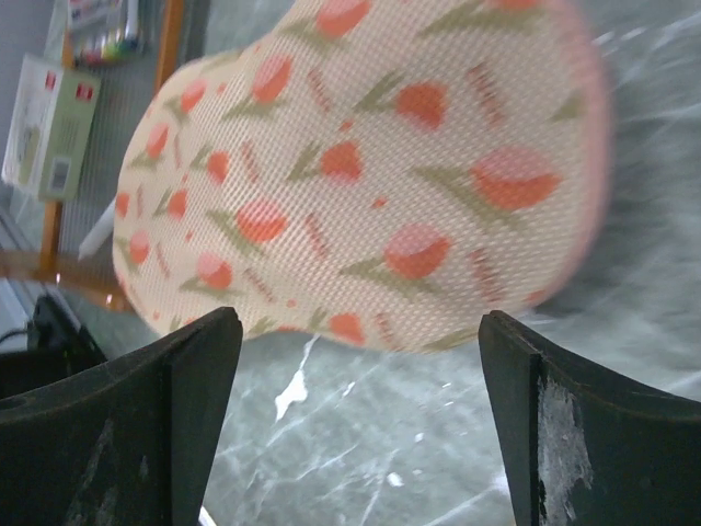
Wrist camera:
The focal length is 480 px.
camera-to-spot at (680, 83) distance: 17.0 cm
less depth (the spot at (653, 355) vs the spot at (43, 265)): The spot at (653, 355)
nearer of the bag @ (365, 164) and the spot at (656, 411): The spot at (656, 411)
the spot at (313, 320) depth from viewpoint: 22.8 cm
